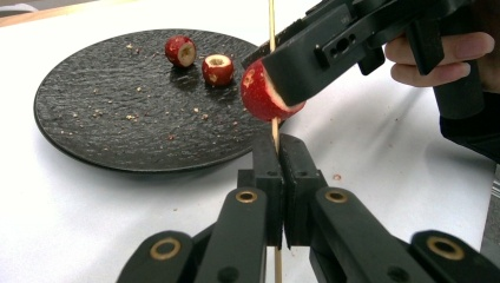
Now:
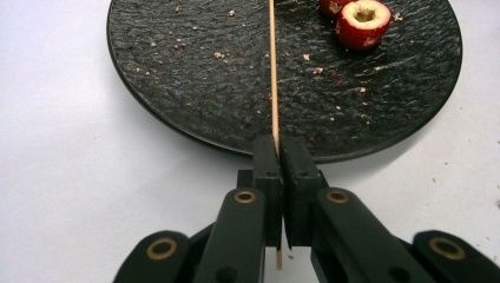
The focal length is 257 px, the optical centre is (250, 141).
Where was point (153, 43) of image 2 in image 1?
[75, 114]
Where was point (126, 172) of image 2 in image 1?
[54, 213]
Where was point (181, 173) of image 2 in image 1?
[103, 204]
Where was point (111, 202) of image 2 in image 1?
[39, 238]
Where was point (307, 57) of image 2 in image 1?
[196, 109]
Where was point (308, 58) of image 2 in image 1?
[197, 110]
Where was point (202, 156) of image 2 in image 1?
[121, 188]
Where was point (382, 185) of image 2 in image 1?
hidden
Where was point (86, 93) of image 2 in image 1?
[13, 161]
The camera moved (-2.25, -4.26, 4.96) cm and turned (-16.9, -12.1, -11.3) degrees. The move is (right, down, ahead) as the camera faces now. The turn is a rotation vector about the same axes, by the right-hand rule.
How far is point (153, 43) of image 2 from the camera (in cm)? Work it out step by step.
Same point in image 1: (75, 114)
Lens distortion: small
With the camera's turn undone = (75, 114) rotated by (16.9, 12.1, 11.3) degrees = (149, 11)
Disparity in y = 11 − 43 = -32 px
Pixels from centre = 11 − 141 = -130 px
Depth = (focal length × move down − pixels from centre × move ahead) ÷ disparity = (257 × (-4.26) − (-130) × 4.96) ÷ (-32) = (-1094.82 − (-644.8)) ÷ (-32) = -450.02 ÷ (-32) = 14.1 cm
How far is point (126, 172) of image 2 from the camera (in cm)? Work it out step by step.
Same point in image 1: (54, 213)
Lens distortion: small
With the camera's turn undone = (54, 213) rotated by (16.9, 12.1, 11.3) degrees = (129, 103)
Disparity in y = 103 − 172 = -69 px
Pixels from centre = 103 − 141 = -38 px
Depth = (focal length × move down − pixels from centre × move ahead) ÷ disparity = (257 × (-4.26) − (-38) × 4.96) ÷ (-69) = (-1094.82 − (-188.48)) ÷ (-69) = -906.34 ÷ (-69) = 13.1 cm
